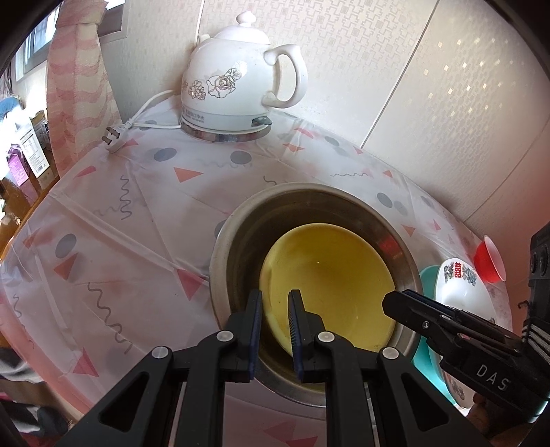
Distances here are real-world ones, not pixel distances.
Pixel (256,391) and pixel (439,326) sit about one hundred twenty-nine millimetres from each other.
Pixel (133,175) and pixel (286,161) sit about one hundred ninety-seven millimetres from each other.
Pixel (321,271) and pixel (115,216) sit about two hundred eight millimetres from each other.
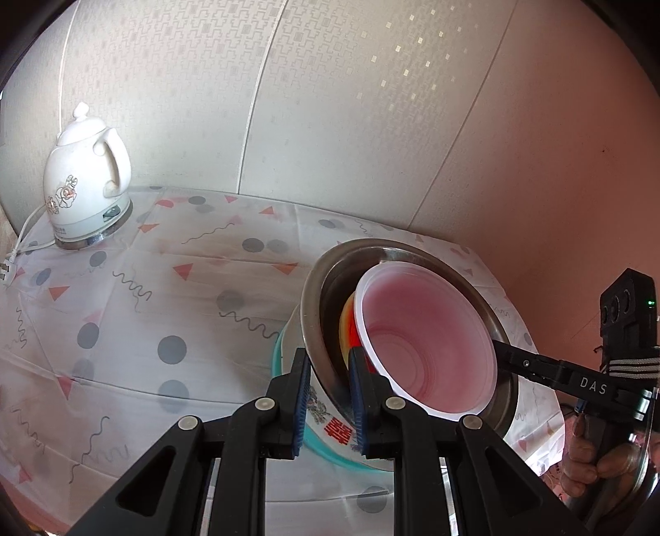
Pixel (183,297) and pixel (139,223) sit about one hundred sixty-seven millimetres from each other.
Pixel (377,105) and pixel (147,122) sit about three hundred eighty-six millimetres from each other.
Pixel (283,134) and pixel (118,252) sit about three hundred eight millimetres from each other.
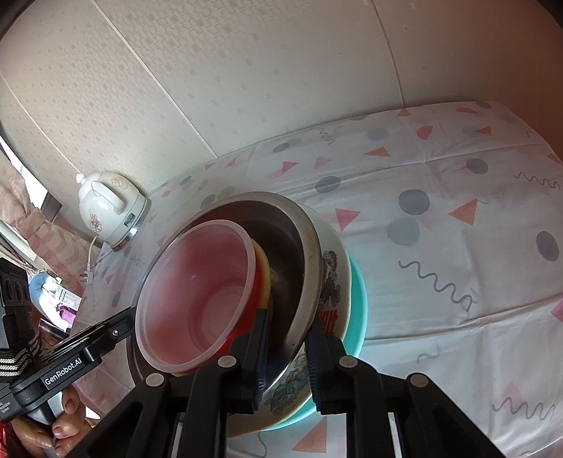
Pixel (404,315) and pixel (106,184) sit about five hundred forty-seven millimetres from each other.
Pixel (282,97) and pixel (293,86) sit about twenty-nine millimetres from each other.
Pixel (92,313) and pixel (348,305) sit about five hundred twelve millimetres from each other.
